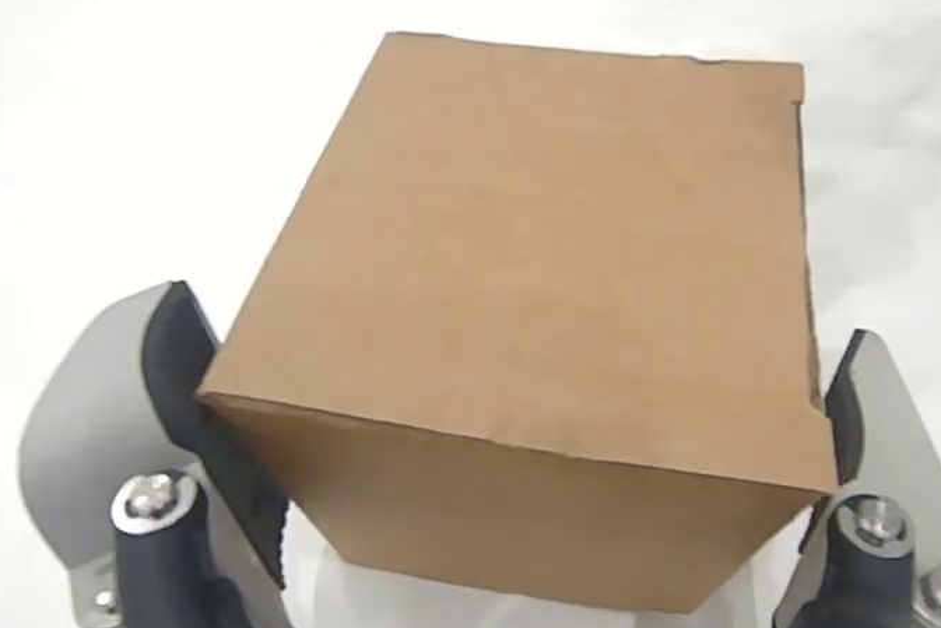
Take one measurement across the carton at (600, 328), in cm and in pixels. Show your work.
Actual size ≈ 7.6 cm
Endpoints: (245, 300), (814, 345)
Size in pixels = √((814 - 245)² + (345 - 300)²) = 571 px
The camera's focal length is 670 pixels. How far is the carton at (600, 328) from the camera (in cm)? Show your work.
Depth = focal length · actual size / size in pixels = 670 · 7.6 / 571 = 8.9 cm
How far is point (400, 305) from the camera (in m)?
0.089
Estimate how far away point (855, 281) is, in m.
0.195
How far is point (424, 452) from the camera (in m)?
0.086
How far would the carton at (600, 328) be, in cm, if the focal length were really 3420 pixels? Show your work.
Depth = focal length · actual size / size in pixels = 3420 · 7.6 / 571 = 45.5 cm
